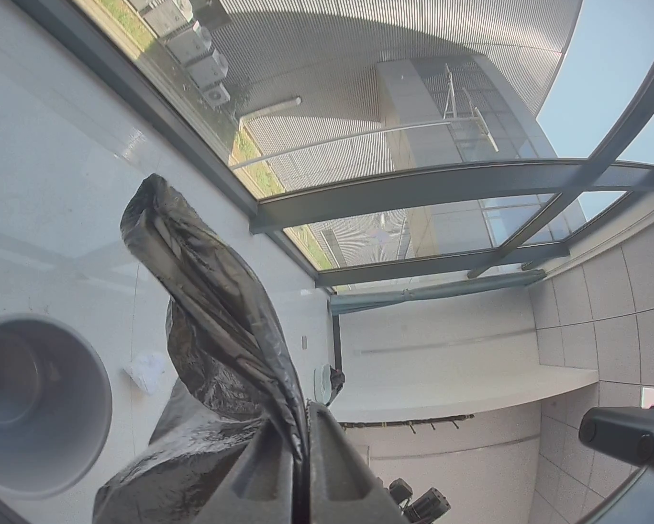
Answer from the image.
How far into the scene is the point at 388,316, counting from the camera (feet)? Round it.
12ft
From where this photo was taken, how far away is the point at 399,173 (feet)? Round it.
4ft
Tell me: the point at 96,330 or the point at 460,308, which is nearer the camera?
the point at 96,330
What's the camera's distance to the point at 463,310 (feet)? Round it.
11ft
I want to know how far the point at 498,251 is from the point at 96,330. (Unit: feet) Round it.
10ft
Camera distance of the point at 498,251 (feet)? Round it.
8ft
Distance between the point at 388,316 and the point at 460,308 please
(Unit: feet) Round it.
3ft
